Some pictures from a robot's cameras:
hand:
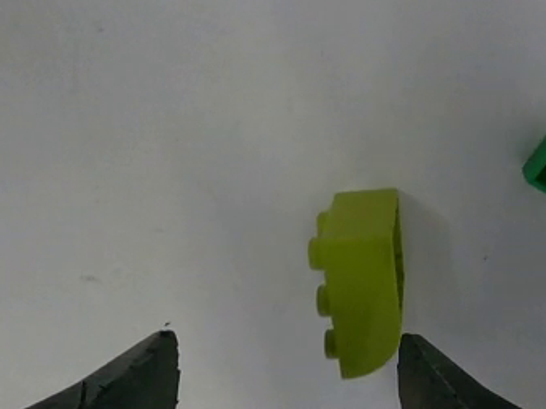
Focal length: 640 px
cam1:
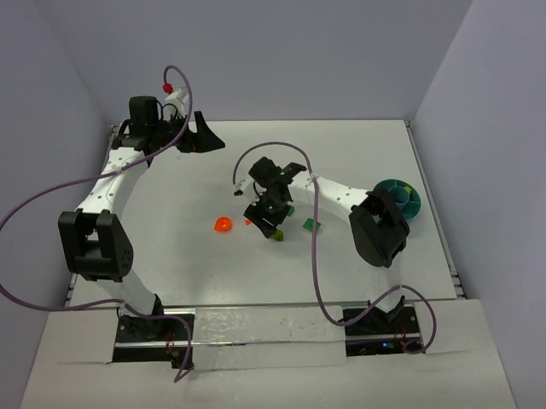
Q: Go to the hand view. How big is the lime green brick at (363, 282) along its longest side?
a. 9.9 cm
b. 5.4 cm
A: b
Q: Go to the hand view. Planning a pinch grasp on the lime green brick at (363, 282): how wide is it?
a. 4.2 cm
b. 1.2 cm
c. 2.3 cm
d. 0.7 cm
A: c
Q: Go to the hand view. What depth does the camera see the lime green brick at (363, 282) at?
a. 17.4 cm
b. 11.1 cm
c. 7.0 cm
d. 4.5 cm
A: a
